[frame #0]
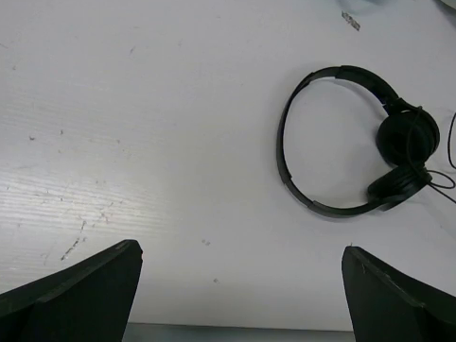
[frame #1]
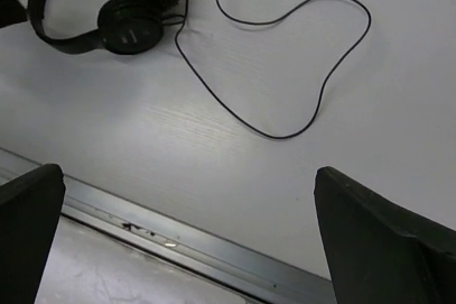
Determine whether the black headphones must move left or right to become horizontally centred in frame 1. right
